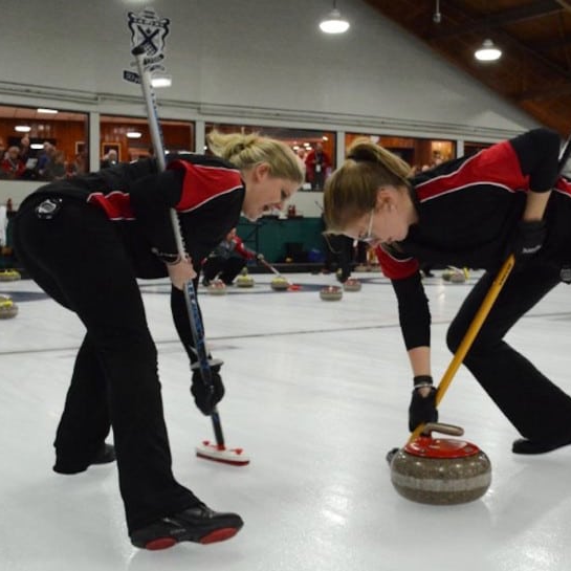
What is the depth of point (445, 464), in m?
2.283
